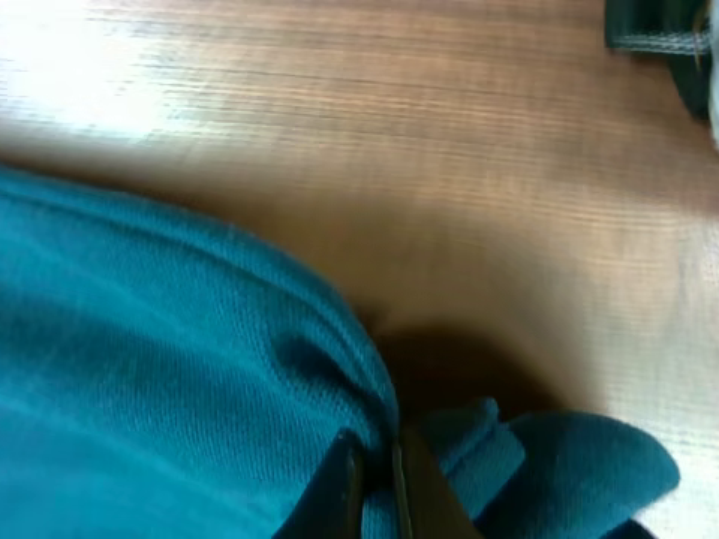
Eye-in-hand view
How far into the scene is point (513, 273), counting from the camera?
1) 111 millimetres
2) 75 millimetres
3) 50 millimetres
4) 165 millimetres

4

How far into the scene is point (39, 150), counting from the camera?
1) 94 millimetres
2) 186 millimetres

2

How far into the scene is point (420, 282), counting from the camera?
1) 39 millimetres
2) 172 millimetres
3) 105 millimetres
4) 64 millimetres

2

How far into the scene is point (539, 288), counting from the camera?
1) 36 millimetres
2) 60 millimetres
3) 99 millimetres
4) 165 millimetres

4

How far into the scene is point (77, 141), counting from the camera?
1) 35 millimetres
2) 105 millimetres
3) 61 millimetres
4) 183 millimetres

4

